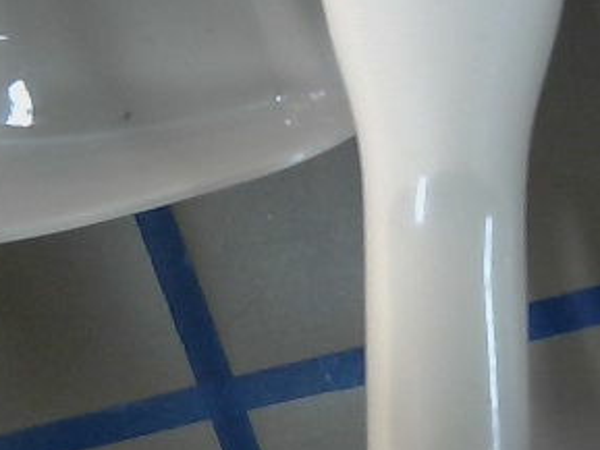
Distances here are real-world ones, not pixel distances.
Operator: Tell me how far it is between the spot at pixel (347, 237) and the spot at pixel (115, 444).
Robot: 8.4cm.
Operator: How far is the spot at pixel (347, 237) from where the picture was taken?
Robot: 22.7cm.
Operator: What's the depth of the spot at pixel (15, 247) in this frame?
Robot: 24.3cm.
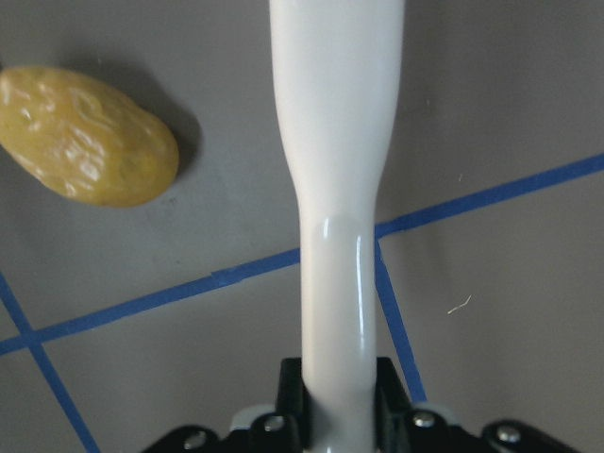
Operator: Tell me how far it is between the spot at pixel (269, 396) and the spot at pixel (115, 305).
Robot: 12.1cm.
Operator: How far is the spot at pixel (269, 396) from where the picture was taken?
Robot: 30.4cm.
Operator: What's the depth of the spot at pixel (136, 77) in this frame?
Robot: 24.7cm.
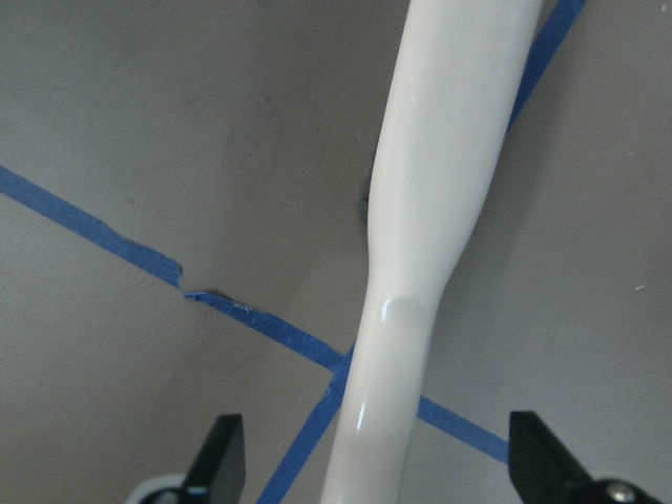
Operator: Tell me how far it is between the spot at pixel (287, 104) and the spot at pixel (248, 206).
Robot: 4.4cm.
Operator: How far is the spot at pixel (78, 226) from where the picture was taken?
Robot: 20.2cm.
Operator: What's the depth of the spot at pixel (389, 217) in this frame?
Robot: 15.5cm.
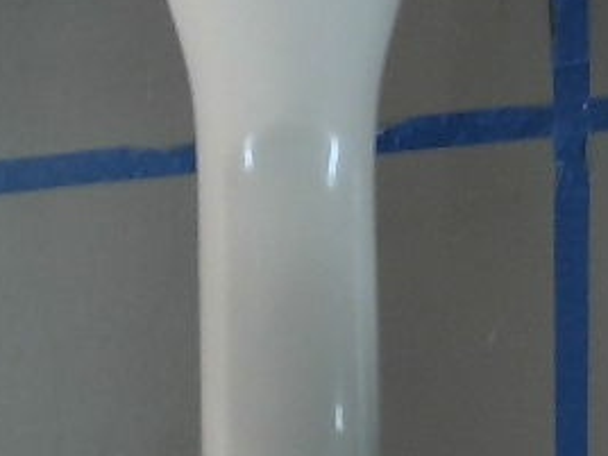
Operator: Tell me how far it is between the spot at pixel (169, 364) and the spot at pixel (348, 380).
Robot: 18.2cm.
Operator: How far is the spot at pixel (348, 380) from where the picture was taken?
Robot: 13.9cm.
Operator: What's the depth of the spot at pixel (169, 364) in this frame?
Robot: 31.4cm.
